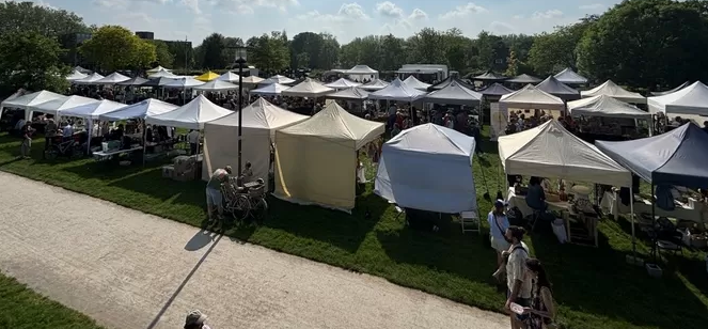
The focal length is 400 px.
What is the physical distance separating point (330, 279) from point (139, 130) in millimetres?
12898

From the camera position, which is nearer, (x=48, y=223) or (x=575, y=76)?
(x=48, y=223)

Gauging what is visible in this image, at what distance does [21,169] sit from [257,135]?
8512mm

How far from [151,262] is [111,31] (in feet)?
146

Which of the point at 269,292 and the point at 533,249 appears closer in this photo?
the point at 269,292

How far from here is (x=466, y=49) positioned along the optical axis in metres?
71.4

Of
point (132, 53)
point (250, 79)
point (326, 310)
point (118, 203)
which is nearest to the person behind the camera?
point (326, 310)

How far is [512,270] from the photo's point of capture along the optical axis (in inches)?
192

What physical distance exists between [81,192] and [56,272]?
198 inches

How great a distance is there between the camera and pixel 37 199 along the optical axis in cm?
1006

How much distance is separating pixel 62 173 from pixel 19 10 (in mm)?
89987

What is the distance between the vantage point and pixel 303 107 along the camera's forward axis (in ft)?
80.1

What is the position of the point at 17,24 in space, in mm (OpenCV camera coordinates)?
(-65563, -27379, 74855)

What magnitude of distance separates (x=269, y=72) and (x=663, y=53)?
42827 millimetres

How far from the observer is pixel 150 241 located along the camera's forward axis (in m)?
7.82

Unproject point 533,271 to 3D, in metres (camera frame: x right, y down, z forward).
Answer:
(1.82, 1.10, 4.22)

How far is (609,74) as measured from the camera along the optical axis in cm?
3726

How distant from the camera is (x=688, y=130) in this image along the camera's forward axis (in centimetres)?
794

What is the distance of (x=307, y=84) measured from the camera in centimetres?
2414

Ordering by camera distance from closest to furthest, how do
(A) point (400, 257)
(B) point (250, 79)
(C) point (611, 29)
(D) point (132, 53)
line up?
(A) point (400, 257), (B) point (250, 79), (C) point (611, 29), (D) point (132, 53)

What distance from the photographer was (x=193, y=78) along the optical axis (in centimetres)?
2999

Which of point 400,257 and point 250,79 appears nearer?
point 400,257

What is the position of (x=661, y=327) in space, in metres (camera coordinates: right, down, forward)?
(4.17, 2.21, 5.71)
